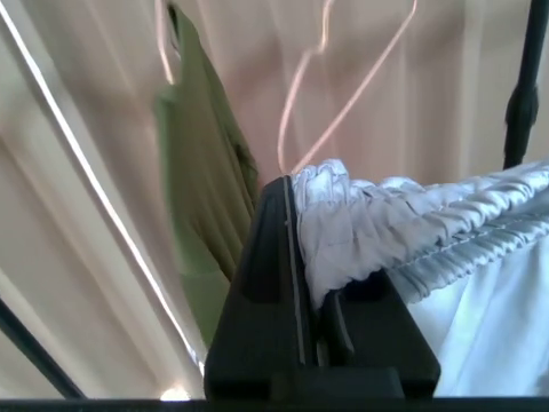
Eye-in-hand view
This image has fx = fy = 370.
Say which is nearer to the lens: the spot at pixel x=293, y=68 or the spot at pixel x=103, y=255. the spot at pixel x=293, y=68
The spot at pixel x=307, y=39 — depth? 607 mm
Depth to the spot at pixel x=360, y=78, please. 662 mm
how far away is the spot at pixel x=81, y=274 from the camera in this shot 745 mm
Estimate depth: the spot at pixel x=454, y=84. 700 mm
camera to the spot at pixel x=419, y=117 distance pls 722 mm
